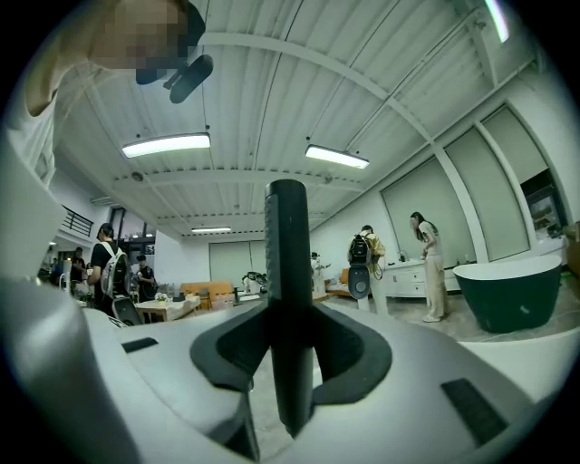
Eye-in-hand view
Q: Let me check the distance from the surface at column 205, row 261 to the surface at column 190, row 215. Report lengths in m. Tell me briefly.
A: roughly 2.02 metres
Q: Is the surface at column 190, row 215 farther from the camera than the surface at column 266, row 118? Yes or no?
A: yes
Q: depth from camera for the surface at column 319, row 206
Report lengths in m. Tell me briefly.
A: Its depth is about 4.40 metres.
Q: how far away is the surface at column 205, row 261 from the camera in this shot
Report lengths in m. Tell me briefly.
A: Depth: 4.64 metres.
